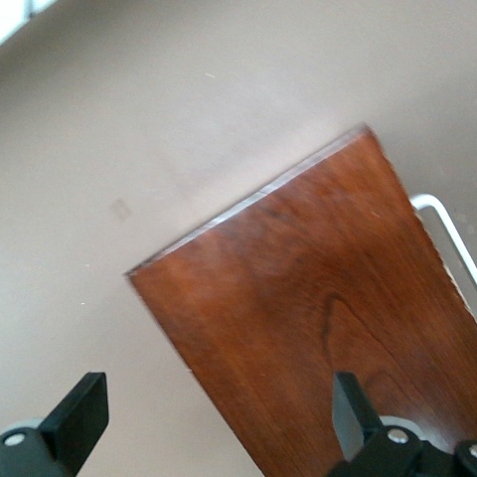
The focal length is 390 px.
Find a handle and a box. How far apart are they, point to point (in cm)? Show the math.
Handle: pixel (465, 263), depth: about 53.5 cm
Box: pixel (321, 327), depth: about 35.4 cm
Offset across the image: about 24.4 cm
Depth offset = 53.5 - 35.4 = 18.1 cm
Distance = sqrt(offset across the image^2 + depth offset^2) = sqrt(24.4^2 + 18.1^2) = 30.4 cm
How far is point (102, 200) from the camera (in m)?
0.565
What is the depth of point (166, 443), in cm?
64.6
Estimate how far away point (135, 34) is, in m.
0.510
